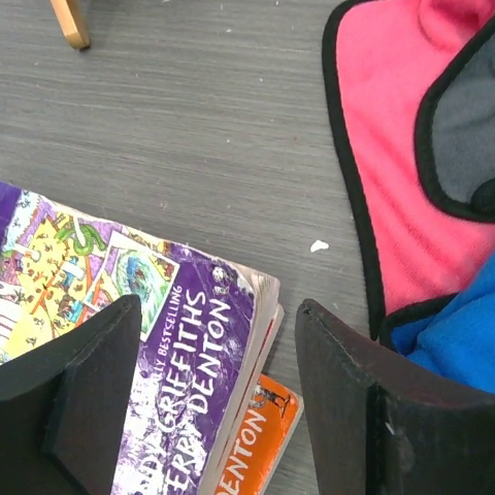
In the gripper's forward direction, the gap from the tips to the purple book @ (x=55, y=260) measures 6 cm.
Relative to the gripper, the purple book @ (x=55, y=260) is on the left.
